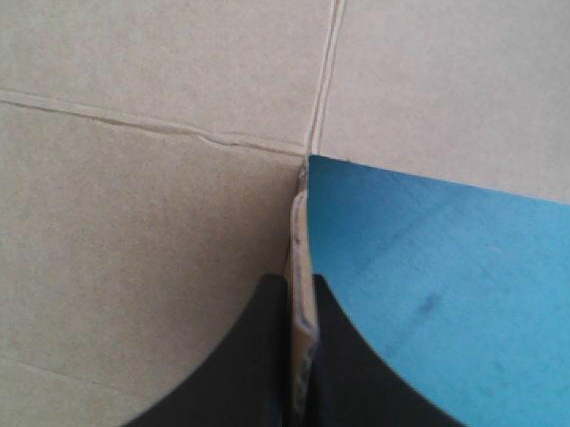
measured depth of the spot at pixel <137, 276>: 21cm
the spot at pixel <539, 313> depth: 21cm
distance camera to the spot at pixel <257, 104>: 20cm
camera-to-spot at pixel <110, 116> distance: 20cm
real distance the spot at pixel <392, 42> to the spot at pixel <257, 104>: 6cm
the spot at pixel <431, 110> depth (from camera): 20cm
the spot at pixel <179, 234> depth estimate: 21cm
